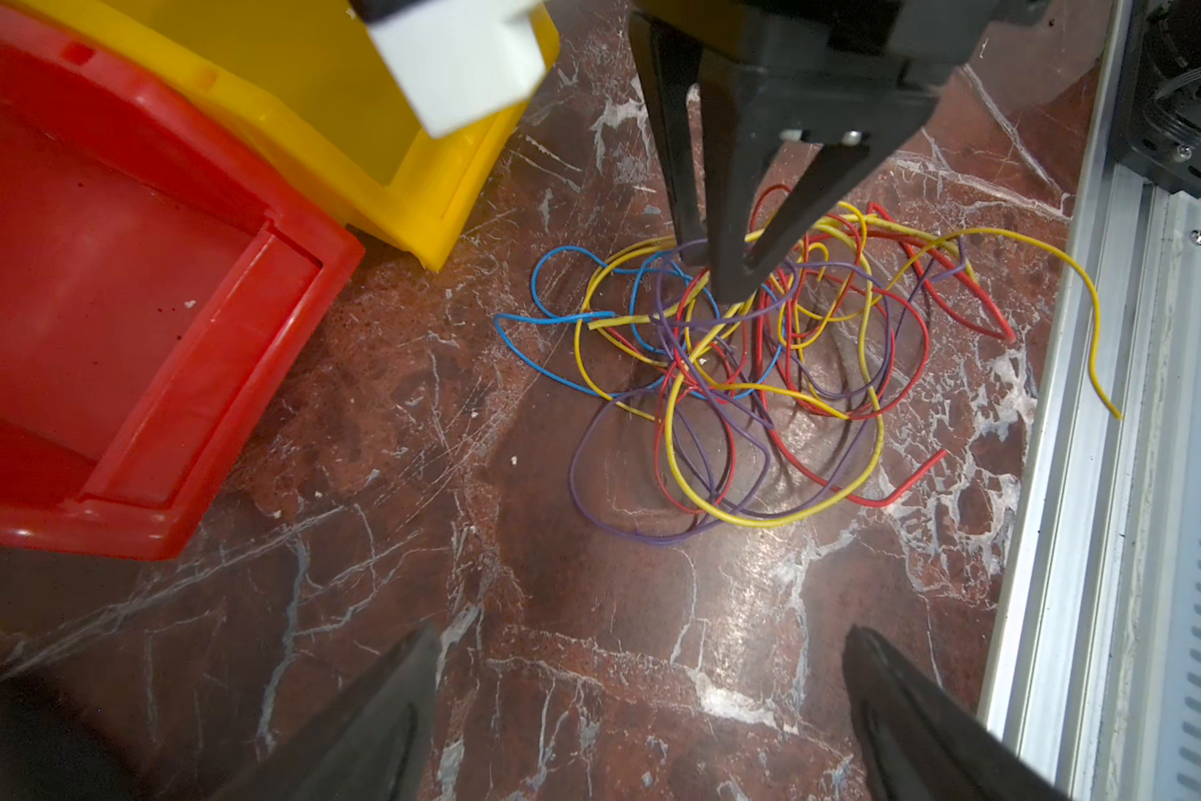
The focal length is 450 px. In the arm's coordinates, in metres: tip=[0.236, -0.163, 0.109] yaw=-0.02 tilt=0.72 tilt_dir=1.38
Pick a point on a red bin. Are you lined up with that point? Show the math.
Red bin: pixel (175, 271)
Going straight down, the gripper lands at: (604, 582)
Offset right in the picture ≈ -0.179 m
Offset up in the picture ≈ 0.119 m
Picture right, in the arm's axes = (cos(yaw), sin(yaw)) = (cos(-0.02), sin(-0.02)) = (1.000, -0.020)
Picture up, in the arm's axes = (-sin(yaw), cos(yaw)) = (0.020, 1.000)
Move = offset right * picture right + offset up * picture up = -0.179 * (1.000, -0.020) + 0.119 * (0.020, 1.000) = (-0.177, 0.123) m
New position = tip + move = (0.236, -0.163) + (-0.177, 0.123) = (0.059, -0.040) m
Distance to move = sqrt((-0.177)^2 + 0.123^2) = 0.216 m
Lined up (within 0.02 m)? 0.216 >= 0.02, so no
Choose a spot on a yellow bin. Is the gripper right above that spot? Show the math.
Yellow bin: pixel (277, 65)
Going straight down, the gripper lands at: (604, 582)
Offset right in the picture ≈ -0.155 m
Offset up in the picture ≈ 0.219 m
Picture right, in the arm's axes = (cos(yaw), sin(yaw)) = (cos(-0.02), sin(-0.02)) = (1.000, -0.020)
Picture up, in the arm's axes = (-sin(yaw), cos(yaw)) = (0.020, 1.000)
Move = offset right * picture right + offset up * picture up = -0.155 * (1.000, -0.020) + 0.219 * (0.020, 1.000) = (-0.151, 0.222) m
New position = tip + move = (0.236, -0.163) + (-0.151, 0.222) = (0.085, 0.059) m
Distance to move = sqrt((-0.151)^2 + 0.222^2) = 0.268 m
Lined up (within 0.02 m)? 0.268 >= 0.02, so no
